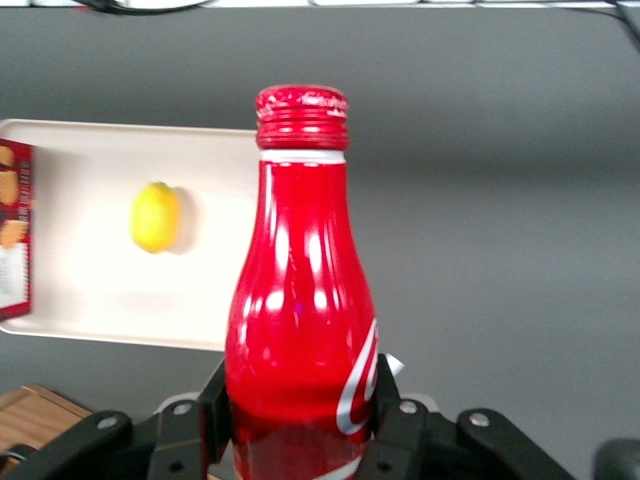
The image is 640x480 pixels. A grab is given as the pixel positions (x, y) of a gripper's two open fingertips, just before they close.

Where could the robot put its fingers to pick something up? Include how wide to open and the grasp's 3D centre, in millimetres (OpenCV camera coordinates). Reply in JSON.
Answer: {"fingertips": [[156, 179], [162, 257]], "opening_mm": 90, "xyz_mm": [-189, -25, 439]}

